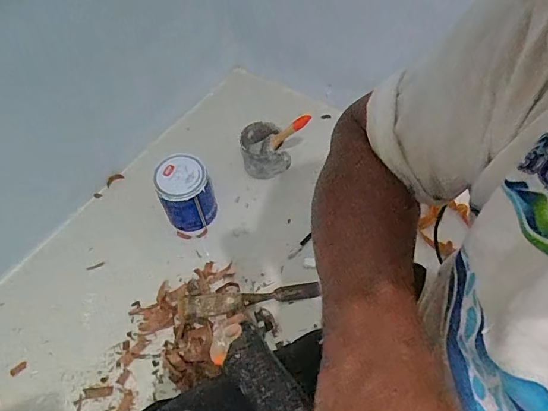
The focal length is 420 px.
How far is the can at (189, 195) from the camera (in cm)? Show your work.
Opposite edges: (168, 156), (204, 234)
Real span ≈ 17.5 cm
Span in pixels = sqrt((204 - 168)^2 + (234 - 156)^2) = 86 px
Depth = focal length * real span / span in pixels = 420 * 17.5 / 86 = 85.5 cm
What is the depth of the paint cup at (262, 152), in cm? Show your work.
Opposite edges: (264, 121), (264, 179)
Real span ≈ 13.0 cm
Span in pixels = 179 - 121 = 58 px
Depth = focal length * real span / span in pixels = 420 * 13.0 / 58 = 94.1 cm
